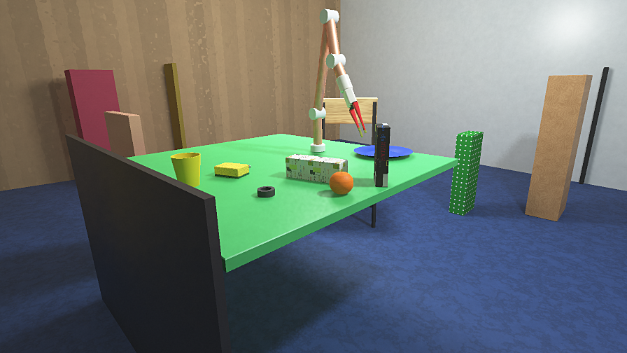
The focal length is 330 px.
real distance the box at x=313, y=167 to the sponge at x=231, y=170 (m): 0.29
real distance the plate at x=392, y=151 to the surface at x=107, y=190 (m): 1.12
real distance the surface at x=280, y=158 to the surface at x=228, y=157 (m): 0.24
